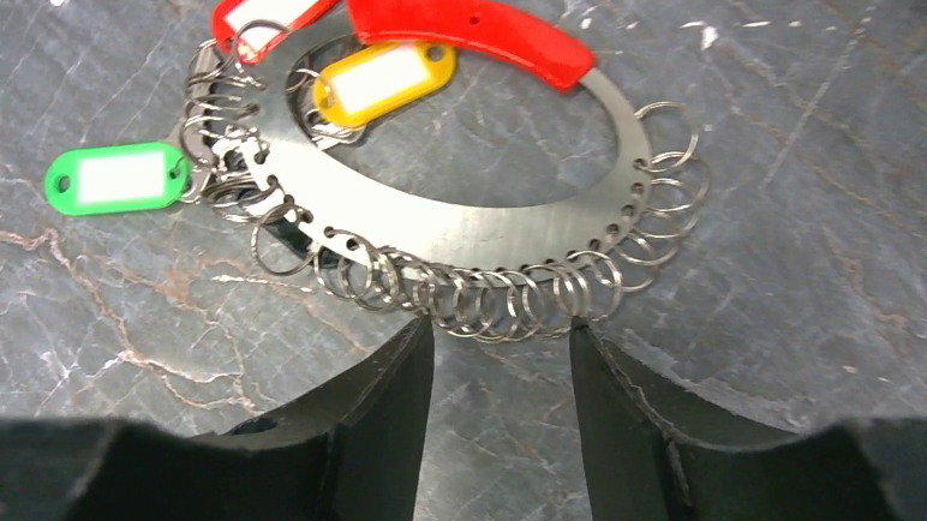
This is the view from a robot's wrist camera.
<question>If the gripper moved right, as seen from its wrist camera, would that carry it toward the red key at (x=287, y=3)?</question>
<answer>no</answer>
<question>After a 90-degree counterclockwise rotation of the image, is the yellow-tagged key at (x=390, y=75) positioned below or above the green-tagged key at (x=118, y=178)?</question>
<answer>above</answer>
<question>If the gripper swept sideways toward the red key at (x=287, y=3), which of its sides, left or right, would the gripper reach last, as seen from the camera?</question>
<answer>left</answer>
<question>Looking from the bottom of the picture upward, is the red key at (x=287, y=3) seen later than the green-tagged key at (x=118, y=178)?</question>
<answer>yes</answer>
